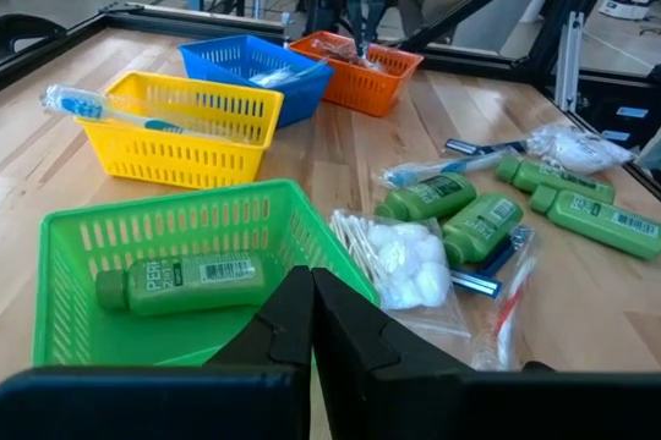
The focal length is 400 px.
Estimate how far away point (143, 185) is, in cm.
34.5
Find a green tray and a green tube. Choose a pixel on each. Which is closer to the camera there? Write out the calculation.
Green tray: at (258, 218), depth ≈ 27.0 cm
Green tube: at (604, 221), depth ≈ 33.3 cm
Compare the depths: 27.0 < 33.3
Closer: green tray
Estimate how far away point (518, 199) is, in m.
0.385
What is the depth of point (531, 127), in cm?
53.2
